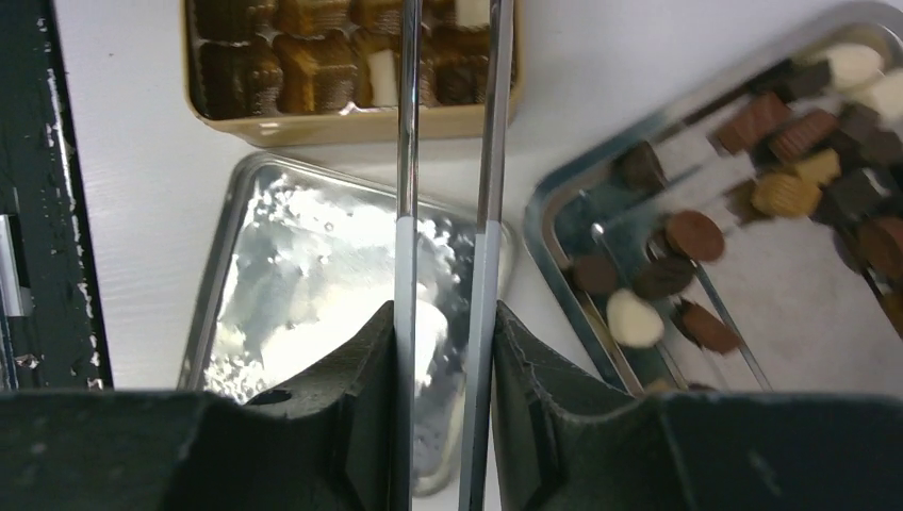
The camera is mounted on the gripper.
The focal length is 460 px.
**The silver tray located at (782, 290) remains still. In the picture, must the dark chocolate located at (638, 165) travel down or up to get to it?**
Down

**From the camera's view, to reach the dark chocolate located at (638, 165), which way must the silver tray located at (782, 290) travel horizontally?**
Left

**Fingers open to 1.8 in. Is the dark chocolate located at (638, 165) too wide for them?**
No

